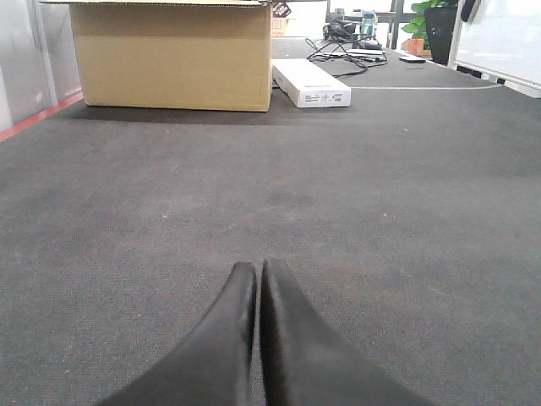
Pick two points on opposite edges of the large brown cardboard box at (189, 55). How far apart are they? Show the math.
Real size ≈ 44.6 cm
Edge pixels: (77, 55), (270, 55)
Size in the image = 270 - 77 = 193 px
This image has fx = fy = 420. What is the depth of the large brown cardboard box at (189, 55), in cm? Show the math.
Distance = focal length · real size / size in the image = 420 · 44.6 / 193 = 97.1 cm
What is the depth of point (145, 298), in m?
0.38
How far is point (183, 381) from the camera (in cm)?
6.2
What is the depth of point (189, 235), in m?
0.48
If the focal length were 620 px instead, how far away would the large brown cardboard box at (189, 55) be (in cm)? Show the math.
Distance = focal length · real size / size in the image = 620 · 44.6 / 193 = 143.3 cm
